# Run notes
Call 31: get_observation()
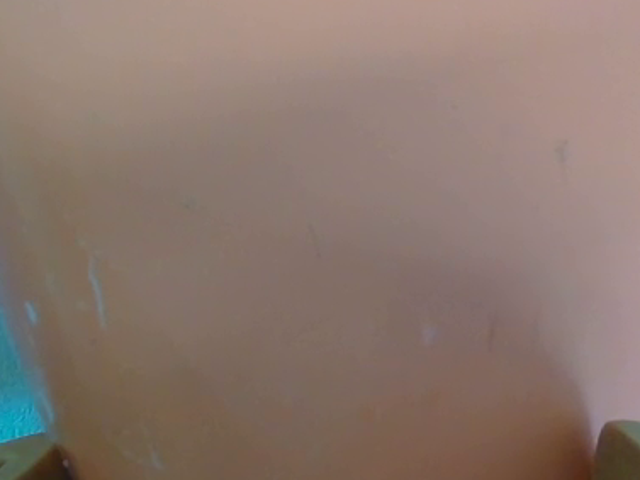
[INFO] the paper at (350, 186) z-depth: 9.3 centimetres
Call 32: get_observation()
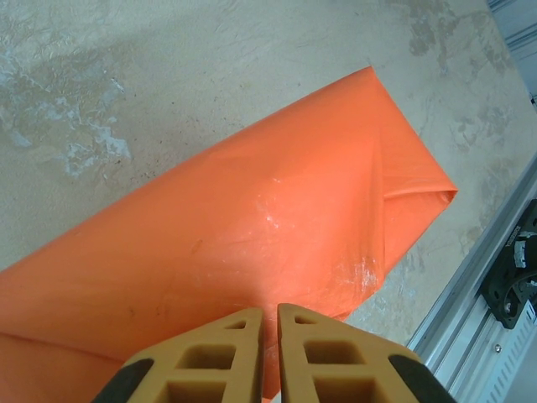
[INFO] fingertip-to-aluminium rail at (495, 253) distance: 44.2 centimetres
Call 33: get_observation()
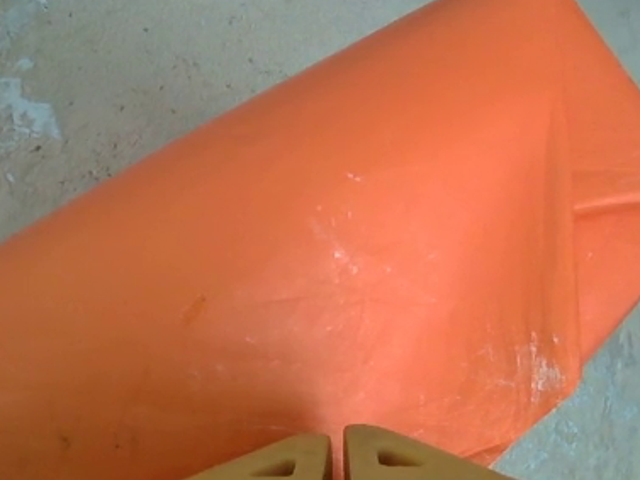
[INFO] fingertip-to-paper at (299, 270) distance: 2.7 centimetres
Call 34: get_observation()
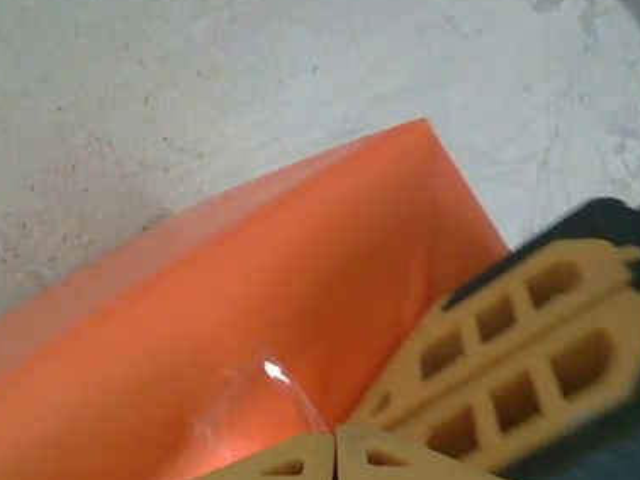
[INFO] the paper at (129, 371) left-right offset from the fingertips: 3.1 centimetres to the left
